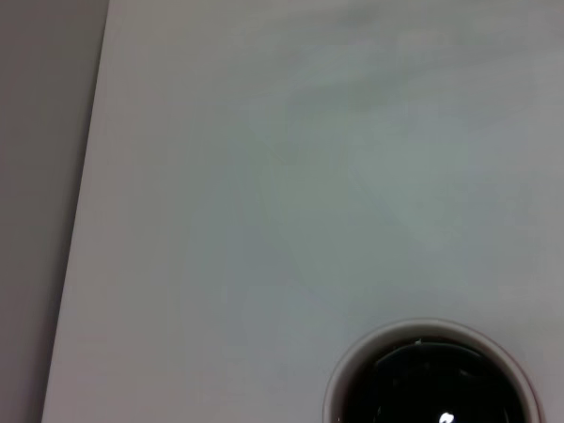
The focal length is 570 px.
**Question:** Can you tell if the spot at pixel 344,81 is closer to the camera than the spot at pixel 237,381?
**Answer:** no

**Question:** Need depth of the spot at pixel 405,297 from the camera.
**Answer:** Close to 323 mm.

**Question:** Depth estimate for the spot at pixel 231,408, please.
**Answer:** The camera is 329 mm from the spot at pixel 231,408.

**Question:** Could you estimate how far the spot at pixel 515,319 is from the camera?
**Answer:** I'd estimate 300 mm.

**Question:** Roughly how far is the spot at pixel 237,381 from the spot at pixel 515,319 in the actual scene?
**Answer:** I'd say 157 mm.

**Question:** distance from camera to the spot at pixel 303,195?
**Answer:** It's 368 mm away.

